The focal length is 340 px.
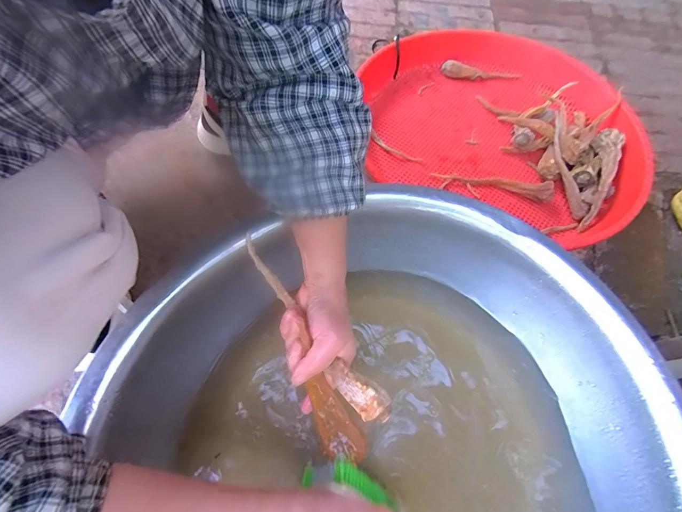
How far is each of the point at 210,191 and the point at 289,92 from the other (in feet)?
1.12

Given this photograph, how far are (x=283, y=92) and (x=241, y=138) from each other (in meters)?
0.06

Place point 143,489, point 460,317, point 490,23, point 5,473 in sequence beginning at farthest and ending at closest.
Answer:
point 490,23, point 460,317, point 143,489, point 5,473

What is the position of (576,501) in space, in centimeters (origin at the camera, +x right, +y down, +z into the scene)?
(25.5, 26.5, 35.0)

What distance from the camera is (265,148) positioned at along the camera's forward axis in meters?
0.29

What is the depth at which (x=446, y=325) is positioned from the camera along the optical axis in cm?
43.8

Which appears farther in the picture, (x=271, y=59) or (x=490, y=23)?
(x=490, y=23)

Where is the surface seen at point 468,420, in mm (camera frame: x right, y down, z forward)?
(152, 196, 393)

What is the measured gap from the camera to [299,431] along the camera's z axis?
391mm

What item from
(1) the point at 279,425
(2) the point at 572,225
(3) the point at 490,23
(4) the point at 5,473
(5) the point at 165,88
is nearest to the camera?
(4) the point at 5,473

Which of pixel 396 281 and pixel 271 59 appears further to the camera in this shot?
pixel 396 281

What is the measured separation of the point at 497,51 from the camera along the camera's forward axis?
694mm

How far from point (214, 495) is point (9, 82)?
27.1cm

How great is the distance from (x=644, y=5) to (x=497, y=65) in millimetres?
650

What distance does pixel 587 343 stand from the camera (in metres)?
0.36

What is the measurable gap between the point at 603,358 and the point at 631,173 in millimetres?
333

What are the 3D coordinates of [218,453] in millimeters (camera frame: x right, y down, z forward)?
(-134, 216, 371)

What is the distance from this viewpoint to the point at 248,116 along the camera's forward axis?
274 mm

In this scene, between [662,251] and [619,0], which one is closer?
[662,251]

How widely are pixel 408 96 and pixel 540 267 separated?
466 mm

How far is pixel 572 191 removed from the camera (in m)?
0.54

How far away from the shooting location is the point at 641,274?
0.52 metres

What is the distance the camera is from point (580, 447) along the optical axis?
0.37 metres
